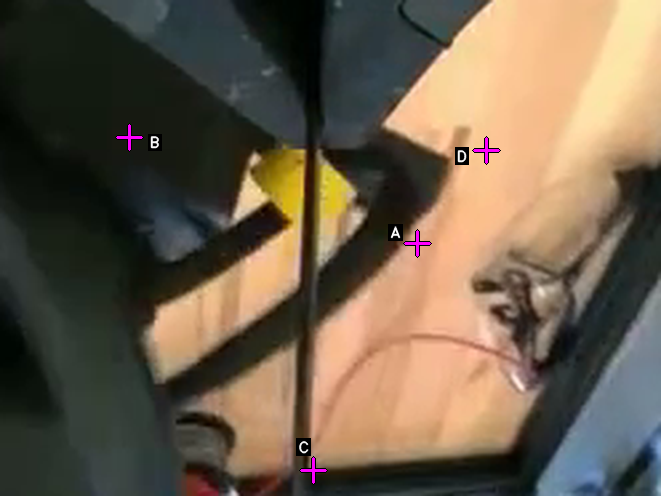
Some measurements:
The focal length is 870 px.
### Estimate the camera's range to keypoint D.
It's roughly 37.0 cm from the lens.

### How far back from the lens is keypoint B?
It's roughly 16.5 cm from the lens.

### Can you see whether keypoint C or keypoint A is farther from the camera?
Keypoint C.

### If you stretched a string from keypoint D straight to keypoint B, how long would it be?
23.2 cm

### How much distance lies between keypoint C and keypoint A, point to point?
About 20.6 cm apart.

